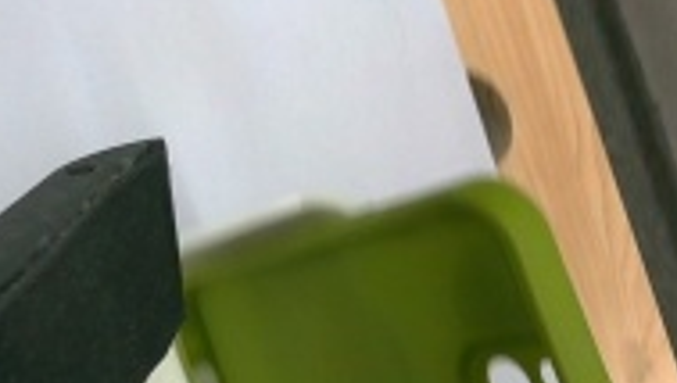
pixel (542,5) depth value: 16 inches
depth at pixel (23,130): 10 inches
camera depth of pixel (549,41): 16 inches
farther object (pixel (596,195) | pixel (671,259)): Pixel (671,259)
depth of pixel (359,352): 8 inches
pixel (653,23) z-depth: 56 inches
